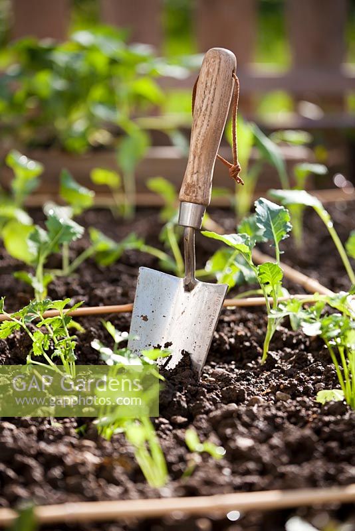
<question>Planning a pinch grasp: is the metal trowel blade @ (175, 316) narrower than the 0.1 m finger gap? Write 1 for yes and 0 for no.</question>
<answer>1</answer>
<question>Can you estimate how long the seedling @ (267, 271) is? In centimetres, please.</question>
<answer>Roughly 12.7 cm at its longest.</answer>
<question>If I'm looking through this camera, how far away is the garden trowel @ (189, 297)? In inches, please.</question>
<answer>The camera is 34.4 in from the garden trowel @ (189, 297).</answer>
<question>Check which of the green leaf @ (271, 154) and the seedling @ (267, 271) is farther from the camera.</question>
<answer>Probably the green leaf.</answer>
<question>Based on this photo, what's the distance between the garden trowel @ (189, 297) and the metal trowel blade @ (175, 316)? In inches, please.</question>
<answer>0.8 in</answer>
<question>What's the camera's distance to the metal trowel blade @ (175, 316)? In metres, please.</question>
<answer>0.873 m, roughly.</answer>
